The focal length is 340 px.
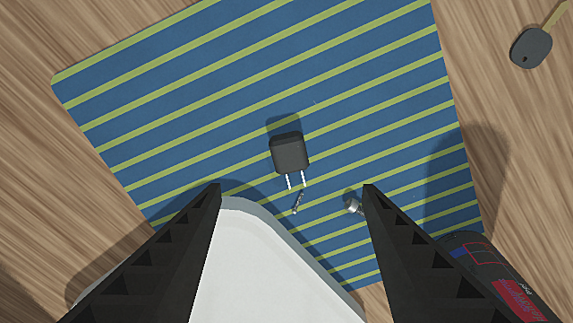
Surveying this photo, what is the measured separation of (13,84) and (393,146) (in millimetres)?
297

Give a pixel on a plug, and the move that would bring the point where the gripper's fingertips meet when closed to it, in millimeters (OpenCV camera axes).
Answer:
(289, 153), offset (0, -20, 109)

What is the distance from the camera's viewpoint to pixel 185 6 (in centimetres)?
23.8

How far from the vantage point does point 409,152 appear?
28.7 cm

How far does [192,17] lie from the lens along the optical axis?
240 millimetres

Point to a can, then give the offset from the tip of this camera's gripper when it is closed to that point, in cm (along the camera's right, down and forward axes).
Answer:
[497, 275], offset (16.0, 7.4, 10.9)

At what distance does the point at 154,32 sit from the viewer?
24.3 centimetres

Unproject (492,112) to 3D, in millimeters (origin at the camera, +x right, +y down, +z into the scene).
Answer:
(165, -39, 275)

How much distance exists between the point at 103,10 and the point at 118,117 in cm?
7.7

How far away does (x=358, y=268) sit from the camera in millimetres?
338

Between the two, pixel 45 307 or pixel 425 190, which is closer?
pixel 425 190

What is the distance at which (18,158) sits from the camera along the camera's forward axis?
0.281 metres

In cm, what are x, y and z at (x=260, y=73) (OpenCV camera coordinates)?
(-1.9, -6.6, 25.7)

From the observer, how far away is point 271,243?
0.319 metres

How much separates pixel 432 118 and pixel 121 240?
11.56 inches

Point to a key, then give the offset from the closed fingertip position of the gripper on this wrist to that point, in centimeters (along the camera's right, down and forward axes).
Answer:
(535, 41), offset (17.9, -10.1, 9.6)

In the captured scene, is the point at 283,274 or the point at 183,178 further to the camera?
the point at 283,274

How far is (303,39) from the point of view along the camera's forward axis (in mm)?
248

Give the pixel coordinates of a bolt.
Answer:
(297,204)

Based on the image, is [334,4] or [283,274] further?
[283,274]

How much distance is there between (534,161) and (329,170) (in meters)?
0.176
